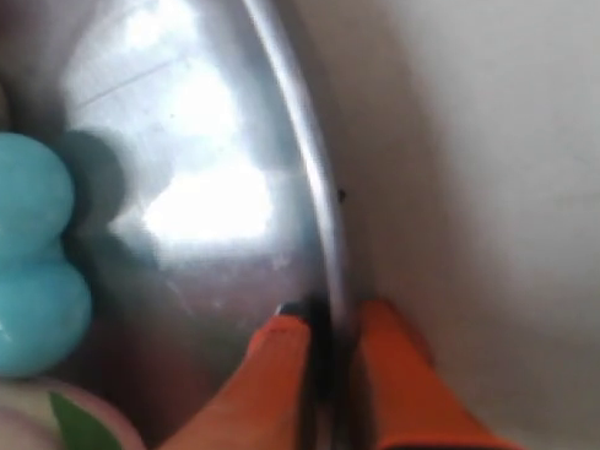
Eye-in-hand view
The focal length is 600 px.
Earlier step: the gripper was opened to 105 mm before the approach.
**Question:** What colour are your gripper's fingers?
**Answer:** Orange-red.

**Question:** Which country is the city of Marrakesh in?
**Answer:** Marrakesh is in Morocco.

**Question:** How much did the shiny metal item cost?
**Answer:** I can't tell from the photo.

**Question:** need distance the point at (12, 250) to the point at (207, 199)
I need it in mm. Leave out the unit.
**Answer:** 42

**Question:** Determine whether the point at (12, 250) is positioned at a distance of less than 70 mm from the camera. Yes or no?
**Answer:** no

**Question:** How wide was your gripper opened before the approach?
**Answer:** 105 mm.

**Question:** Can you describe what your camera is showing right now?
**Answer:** A close-up of the rim of a shiny metal dish or tray on a pale surface, with my gripper's fingers on either side of the rim and some rounded objects at the left.

